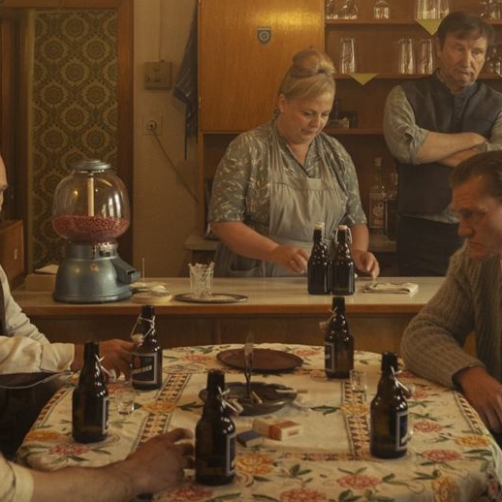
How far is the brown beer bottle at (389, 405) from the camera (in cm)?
205.9
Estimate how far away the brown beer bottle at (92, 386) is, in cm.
218.0
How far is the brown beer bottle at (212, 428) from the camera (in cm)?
191.5
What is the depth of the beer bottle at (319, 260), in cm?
381.2
